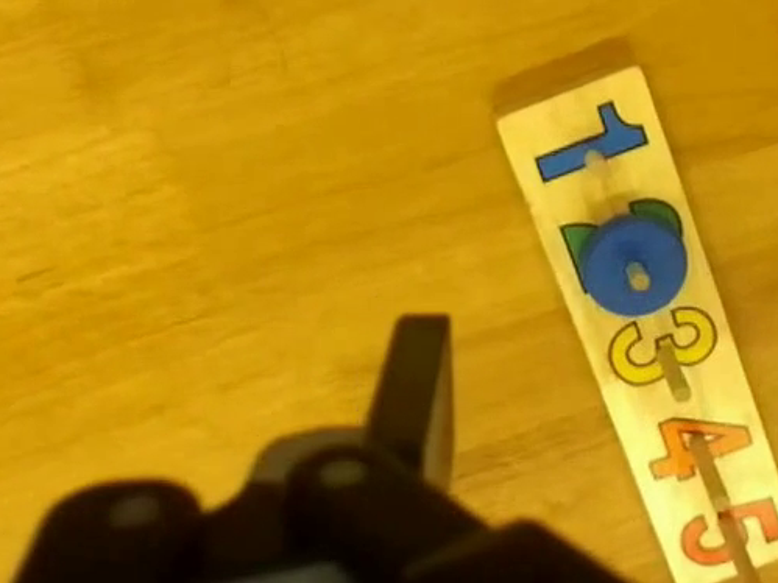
(1) I'm curious how wide the wooden rack is. Tell me briefly.
Solution: Just about 5.4 centimeters.
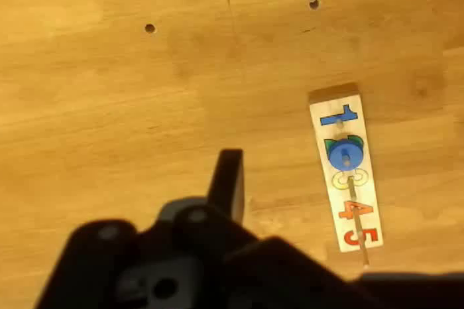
(2) I'm curious how wide the rack is. Tell me briefly.
Solution: Just about 5.4 centimeters.
